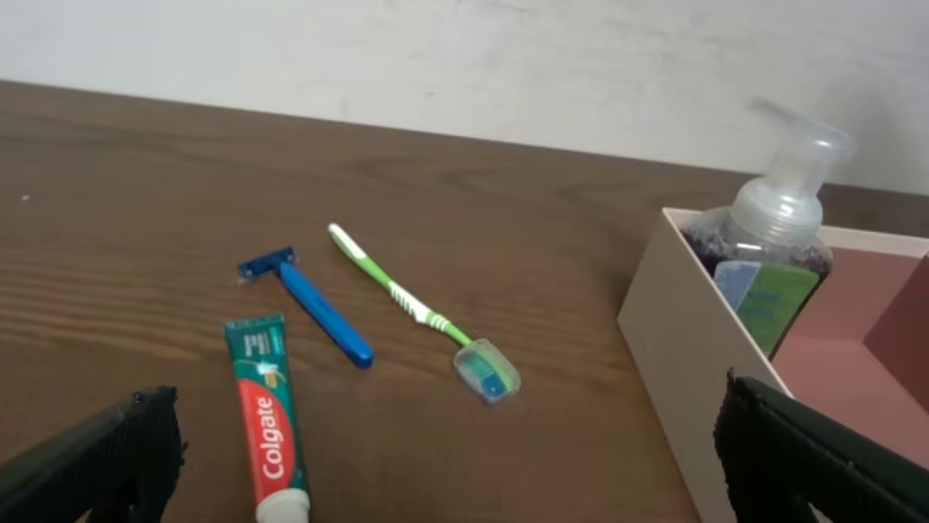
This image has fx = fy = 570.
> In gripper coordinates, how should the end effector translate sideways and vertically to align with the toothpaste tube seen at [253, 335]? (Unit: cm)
left by 10 cm and down by 13 cm
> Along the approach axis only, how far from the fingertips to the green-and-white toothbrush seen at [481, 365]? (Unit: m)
0.18 m
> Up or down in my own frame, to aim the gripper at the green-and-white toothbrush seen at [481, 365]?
down
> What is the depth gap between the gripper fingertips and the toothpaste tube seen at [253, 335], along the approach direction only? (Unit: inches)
7 in
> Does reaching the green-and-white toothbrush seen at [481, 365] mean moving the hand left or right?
right
